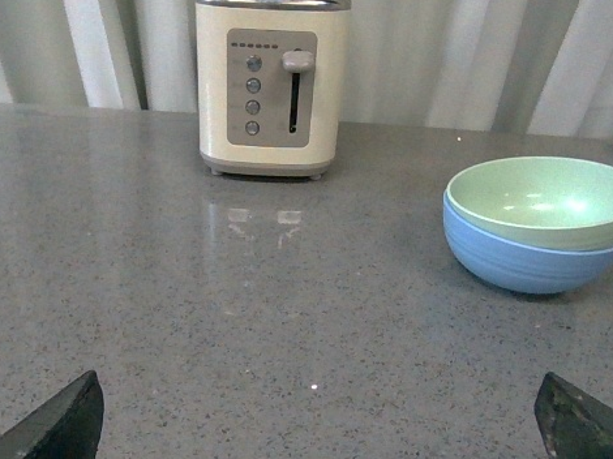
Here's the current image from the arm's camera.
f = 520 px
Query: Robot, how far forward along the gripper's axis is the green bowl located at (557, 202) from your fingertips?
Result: approximately 33.4 centimetres
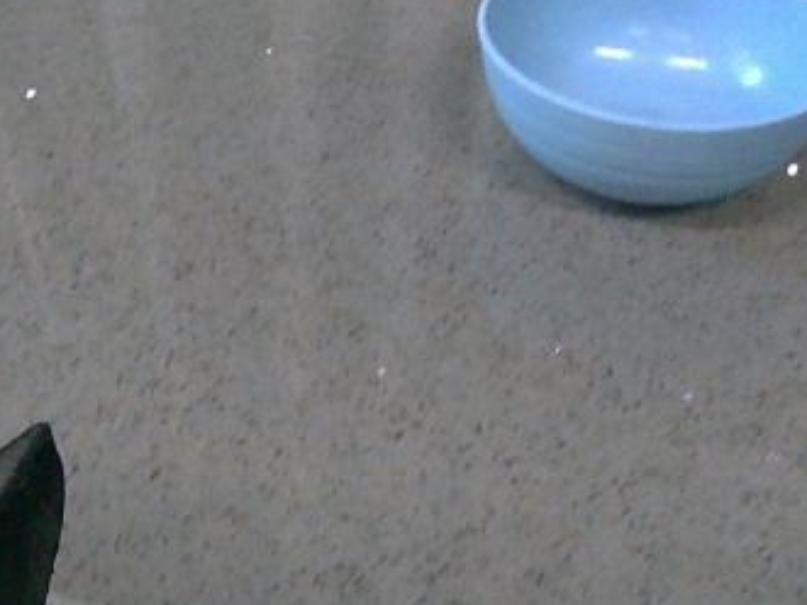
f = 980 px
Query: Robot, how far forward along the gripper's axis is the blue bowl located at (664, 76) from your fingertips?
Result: approximately 31.3 centimetres
